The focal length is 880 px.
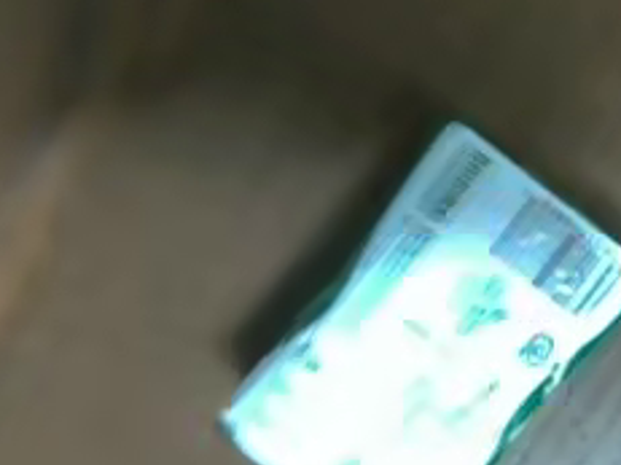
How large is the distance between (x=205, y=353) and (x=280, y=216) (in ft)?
0.132

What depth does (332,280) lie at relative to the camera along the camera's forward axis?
21.5 centimetres

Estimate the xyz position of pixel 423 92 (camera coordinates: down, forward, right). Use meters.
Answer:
(-0.032, 0.207, 0.027)

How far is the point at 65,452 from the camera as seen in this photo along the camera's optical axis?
23.4cm

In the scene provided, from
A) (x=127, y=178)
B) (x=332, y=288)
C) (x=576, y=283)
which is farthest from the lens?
(x=127, y=178)

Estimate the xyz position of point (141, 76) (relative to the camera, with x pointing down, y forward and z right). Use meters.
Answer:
(-0.038, 0.224, -0.041)

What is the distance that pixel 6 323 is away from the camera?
0.775 ft

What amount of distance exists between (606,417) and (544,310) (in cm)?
4.4

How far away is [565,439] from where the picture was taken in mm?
203

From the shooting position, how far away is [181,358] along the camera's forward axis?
0.225 meters

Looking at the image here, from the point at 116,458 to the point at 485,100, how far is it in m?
0.131

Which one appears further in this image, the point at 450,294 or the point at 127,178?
the point at 127,178

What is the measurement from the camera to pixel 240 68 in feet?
0.715

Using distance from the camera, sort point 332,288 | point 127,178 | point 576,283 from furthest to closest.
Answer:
point 127,178 → point 332,288 → point 576,283

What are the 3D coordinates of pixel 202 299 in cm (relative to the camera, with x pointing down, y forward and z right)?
(1.7, 22.3, -2.6)

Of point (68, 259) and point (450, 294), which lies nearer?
point (450, 294)

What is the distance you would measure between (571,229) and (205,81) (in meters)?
0.097

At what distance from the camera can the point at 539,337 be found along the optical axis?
0.576ft

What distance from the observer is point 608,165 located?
0.649 feet

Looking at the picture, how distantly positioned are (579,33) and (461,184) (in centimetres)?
5.1

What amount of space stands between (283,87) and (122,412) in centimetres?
9.3

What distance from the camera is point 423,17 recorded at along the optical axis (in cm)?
20.7
